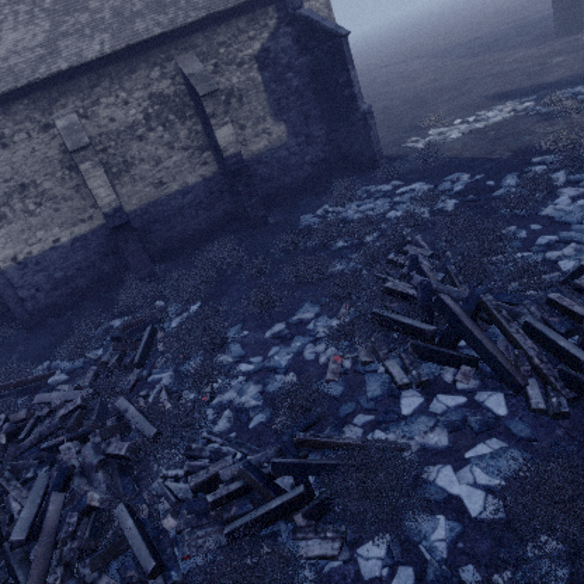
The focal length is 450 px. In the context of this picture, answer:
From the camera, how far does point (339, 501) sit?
538 cm

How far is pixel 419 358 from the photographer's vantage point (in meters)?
7.12

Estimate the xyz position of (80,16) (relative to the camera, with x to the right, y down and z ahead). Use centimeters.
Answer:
(-657, -858, 1302)

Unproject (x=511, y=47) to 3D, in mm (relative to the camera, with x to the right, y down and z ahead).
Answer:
(14528, -16408, 30354)

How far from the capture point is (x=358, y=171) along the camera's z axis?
17310mm

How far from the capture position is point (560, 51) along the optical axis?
78.0 ft

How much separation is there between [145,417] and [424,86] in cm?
2862

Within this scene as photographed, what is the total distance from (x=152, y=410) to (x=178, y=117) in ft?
34.0

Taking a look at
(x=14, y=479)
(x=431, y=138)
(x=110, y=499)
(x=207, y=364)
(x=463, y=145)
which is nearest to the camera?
(x=110, y=499)

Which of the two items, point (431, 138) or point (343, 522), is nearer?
point (343, 522)

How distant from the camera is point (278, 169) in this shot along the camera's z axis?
16.6m

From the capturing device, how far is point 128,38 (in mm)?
12902

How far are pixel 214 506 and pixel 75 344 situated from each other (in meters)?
7.82

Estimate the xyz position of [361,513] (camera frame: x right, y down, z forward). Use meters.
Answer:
(0.73, 2.39, 5.11)

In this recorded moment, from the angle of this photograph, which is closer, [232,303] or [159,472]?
[159,472]

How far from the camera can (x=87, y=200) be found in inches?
556

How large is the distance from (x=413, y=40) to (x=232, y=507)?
3038 inches

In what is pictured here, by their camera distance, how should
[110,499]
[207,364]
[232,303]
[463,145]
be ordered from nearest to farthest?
[110,499]
[207,364]
[232,303]
[463,145]

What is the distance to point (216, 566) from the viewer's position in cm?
499

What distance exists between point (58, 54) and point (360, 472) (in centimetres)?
1386

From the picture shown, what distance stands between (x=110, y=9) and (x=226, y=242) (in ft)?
26.7

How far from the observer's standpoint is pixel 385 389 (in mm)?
6951

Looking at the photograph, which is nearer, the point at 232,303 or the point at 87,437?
the point at 87,437
